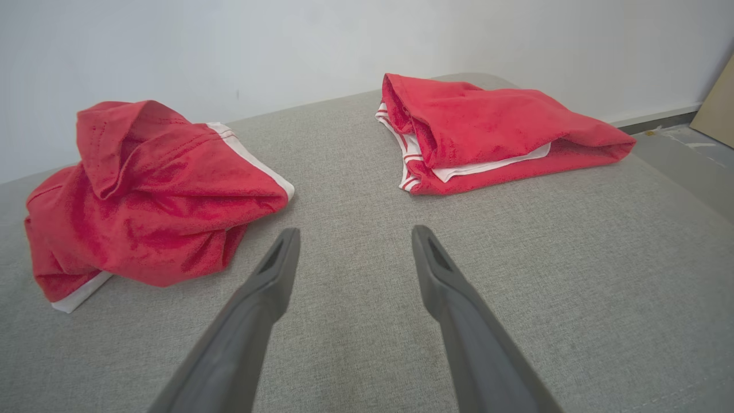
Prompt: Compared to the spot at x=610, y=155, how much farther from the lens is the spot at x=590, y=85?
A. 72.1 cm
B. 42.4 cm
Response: B

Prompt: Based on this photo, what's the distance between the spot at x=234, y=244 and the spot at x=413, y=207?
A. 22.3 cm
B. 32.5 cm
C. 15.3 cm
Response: C

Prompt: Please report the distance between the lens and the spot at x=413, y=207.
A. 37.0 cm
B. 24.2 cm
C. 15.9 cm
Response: B

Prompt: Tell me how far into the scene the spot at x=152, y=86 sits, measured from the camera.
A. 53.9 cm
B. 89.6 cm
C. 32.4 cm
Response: A

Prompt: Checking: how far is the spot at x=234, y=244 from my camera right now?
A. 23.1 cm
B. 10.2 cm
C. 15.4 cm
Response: A

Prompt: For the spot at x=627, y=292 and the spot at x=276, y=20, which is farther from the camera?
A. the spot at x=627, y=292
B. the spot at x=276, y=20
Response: B

